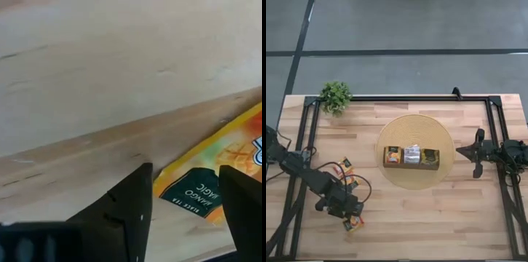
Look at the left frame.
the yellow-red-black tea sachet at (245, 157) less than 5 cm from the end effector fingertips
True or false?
True
